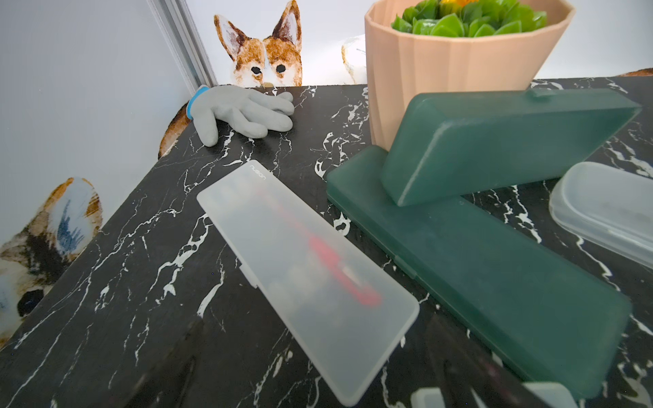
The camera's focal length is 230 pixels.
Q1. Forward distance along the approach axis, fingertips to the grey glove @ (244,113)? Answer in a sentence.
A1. The along-axis distance from the fingertips to the grey glove @ (244,113) works out to 10.4 inches.

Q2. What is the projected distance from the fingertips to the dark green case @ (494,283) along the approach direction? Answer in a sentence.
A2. Only counting the approach direction, the dark green case @ (494,283) is forward of the fingertip plane by 1.5 inches.

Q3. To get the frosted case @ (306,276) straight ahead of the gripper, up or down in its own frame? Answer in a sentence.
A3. To aim directly at the frosted case @ (306,276), the end effector must shift, in its own frame, down.

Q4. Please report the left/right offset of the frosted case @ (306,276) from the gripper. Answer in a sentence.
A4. The lateral shift required before the jaws line up with the frosted case @ (306,276) is 0.3 inches left.

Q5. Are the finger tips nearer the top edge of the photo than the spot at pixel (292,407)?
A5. Yes.

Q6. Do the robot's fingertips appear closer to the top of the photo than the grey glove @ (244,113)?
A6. No.

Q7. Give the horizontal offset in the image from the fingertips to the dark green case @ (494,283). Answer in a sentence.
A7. The left-right offset of the dark green case @ (494,283) with respect to the end effector is 4.2 inches right.

